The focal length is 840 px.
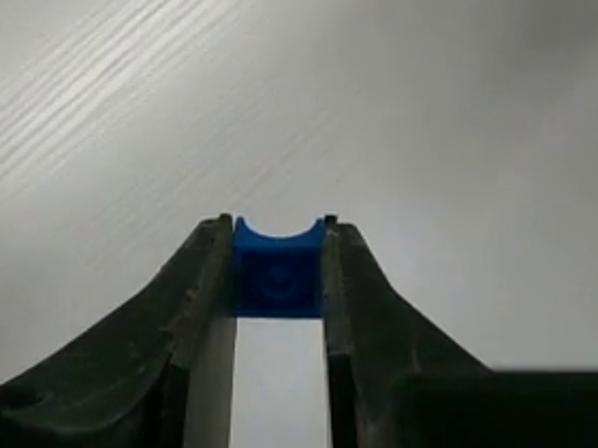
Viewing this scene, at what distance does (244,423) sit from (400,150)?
330 mm

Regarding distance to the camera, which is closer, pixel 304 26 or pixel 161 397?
pixel 161 397

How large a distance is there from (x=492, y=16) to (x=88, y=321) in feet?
0.74

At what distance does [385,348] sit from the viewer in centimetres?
9.0

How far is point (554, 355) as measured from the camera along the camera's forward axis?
40.7 cm

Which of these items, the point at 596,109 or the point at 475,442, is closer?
the point at 475,442

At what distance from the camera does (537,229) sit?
40.0 centimetres

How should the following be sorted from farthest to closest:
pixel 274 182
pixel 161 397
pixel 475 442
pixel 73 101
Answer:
pixel 274 182 > pixel 73 101 > pixel 161 397 > pixel 475 442

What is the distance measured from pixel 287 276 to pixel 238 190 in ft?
0.73

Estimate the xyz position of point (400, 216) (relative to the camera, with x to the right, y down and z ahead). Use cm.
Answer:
(4.4, -0.4, 36.7)

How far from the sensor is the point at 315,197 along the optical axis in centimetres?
35.0

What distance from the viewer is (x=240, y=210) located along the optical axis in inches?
13.21

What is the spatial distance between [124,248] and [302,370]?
0.794 feet

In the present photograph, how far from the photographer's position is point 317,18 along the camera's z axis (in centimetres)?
34.7

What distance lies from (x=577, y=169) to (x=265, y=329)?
1.076 feet

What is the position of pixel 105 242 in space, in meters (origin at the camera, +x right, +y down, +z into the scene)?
(-0.071, 0.006, 0.314)

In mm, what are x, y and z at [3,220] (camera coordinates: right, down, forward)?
(-104, -2, 298)

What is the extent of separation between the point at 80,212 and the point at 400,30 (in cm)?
15.9

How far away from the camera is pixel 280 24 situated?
34.0 cm

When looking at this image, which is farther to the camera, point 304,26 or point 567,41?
point 567,41

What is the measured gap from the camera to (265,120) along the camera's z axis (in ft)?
1.11

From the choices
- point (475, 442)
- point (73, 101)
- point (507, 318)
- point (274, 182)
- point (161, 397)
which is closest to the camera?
point (475, 442)

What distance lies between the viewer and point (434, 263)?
0.38 meters
